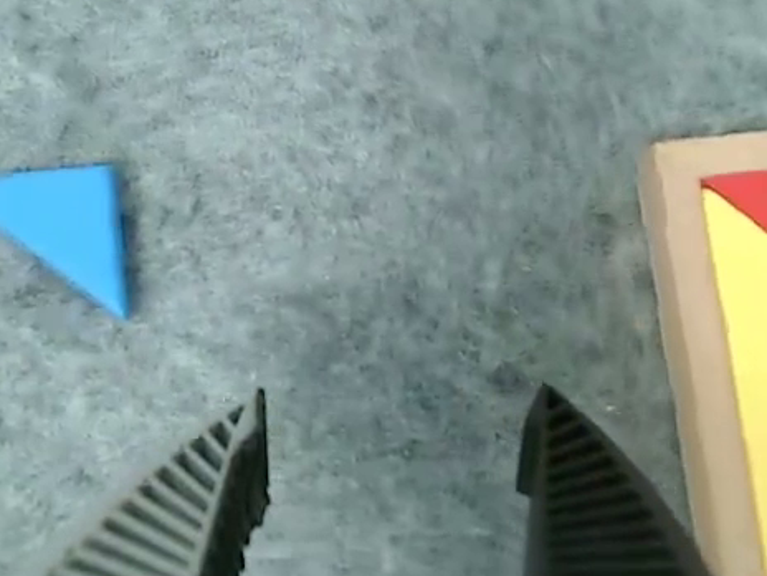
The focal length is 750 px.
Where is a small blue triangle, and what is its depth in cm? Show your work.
Position in the image: (61, 225)
Edge pixels: (34, 254), (99, 166)
Apparent size = √((99 - 34)² + (254 - 166)²) = 109 px
Real size ≈ 2.2 cm
Depth = focal length · real size / apparent size = 750 · 2.2 / 109 = 15.1 cm
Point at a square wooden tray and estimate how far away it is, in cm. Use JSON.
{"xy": [671, 325], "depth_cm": 15.9}
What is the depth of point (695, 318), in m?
0.16
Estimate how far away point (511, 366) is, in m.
0.16
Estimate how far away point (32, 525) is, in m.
0.15
